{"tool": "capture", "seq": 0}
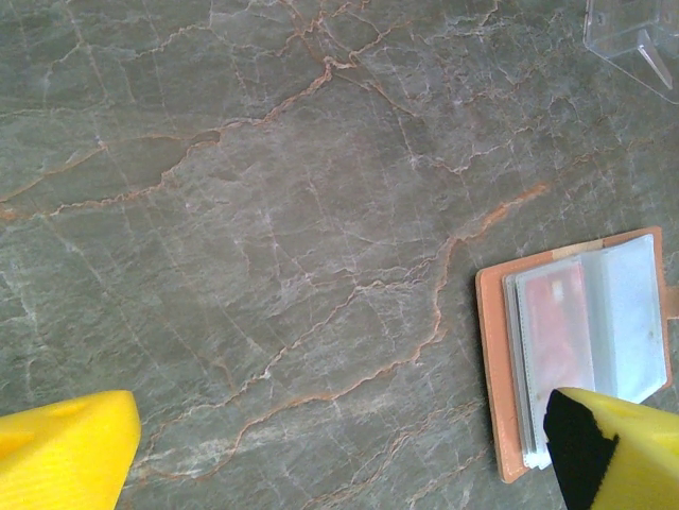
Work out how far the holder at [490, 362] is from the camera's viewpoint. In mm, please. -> 194
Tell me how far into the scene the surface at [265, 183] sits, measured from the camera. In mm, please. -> 154
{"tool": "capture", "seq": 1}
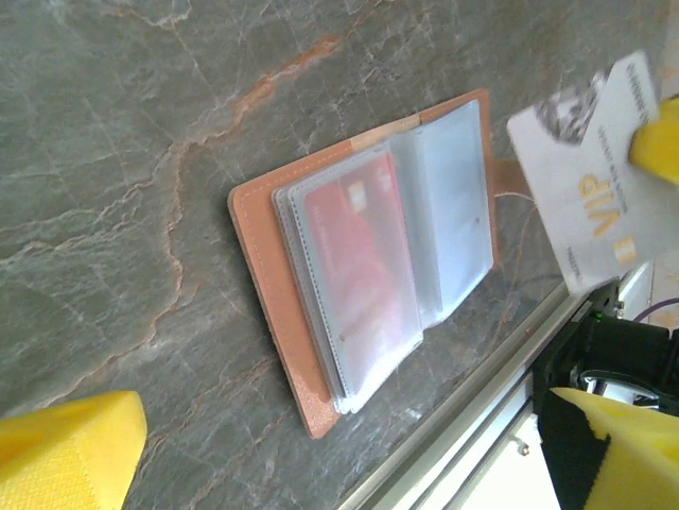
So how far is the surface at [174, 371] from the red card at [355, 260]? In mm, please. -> 73
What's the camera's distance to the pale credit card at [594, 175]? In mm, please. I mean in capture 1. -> 168
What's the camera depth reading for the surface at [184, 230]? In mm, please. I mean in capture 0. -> 141
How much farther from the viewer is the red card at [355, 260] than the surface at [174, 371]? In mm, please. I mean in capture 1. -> 29
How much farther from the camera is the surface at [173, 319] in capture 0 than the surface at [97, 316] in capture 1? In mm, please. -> 28
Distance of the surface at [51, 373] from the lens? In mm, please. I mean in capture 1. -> 106
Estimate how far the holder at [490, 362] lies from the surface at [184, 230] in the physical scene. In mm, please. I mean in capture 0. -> 147
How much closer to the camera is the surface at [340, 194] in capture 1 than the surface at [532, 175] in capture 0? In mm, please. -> 71
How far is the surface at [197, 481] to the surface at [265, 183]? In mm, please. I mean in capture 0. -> 107
